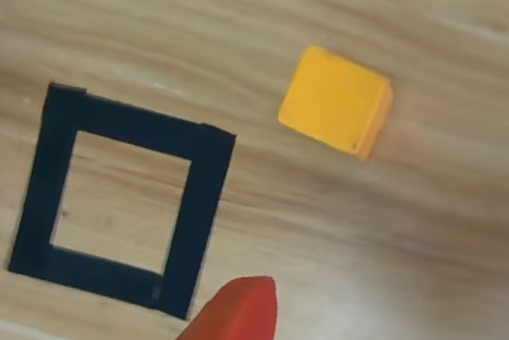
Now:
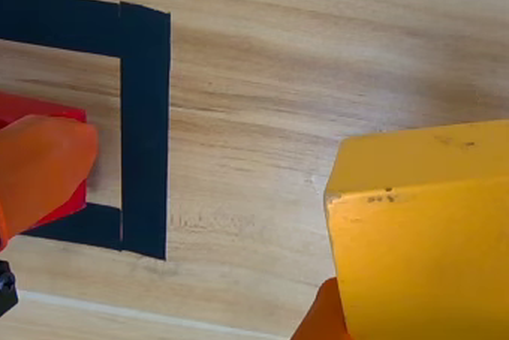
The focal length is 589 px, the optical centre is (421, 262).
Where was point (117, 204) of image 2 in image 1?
[158, 271]
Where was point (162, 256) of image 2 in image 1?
[183, 317]
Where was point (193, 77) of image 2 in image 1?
[244, 181]
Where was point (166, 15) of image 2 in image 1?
[233, 136]
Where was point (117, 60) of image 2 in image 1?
[189, 162]
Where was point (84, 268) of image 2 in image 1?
[115, 322]
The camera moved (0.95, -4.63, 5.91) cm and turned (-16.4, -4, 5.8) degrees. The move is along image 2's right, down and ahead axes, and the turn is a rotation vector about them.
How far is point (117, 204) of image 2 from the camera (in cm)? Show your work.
Same point in image 1: (158, 271)
Lens distortion: small
With the camera's turn undone = (158, 271) rotated by (16.4, 4, -5.8) degrees = (193, 126)
Disparity in y = 126 - 204 = -78 px
Pixels from centre = 126 - 262 = -136 px
Depth = (focal length × move down - pixels from centre × move ahead) / disparity = (589 × (-4.63) - (-136) × 5.91) / (-78) = (-2727.07 - (-803.76)) / (-78) = -1923.31 / (-78) = 24.7 cm
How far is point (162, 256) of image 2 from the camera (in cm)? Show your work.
Same point in image 1: (183, 317)
Lens distortion: small
With the camera's turn undone = (183, 317) rotated by (16.4, 4, -5.8) degrees = (226, 169)
Disparity in y = 169 - 256 = -87 px
Pixels from centre = 169 - 262 = -93 px
Depth = (focal length × move down - pixels from centre × move ahead) / disparity = (589 × (-4.63) - (-93) × 5.91) / (-87) = (-2727.07 - (-549.63)) / (-87) = -2177.44 / (-87) = 25.0 cm
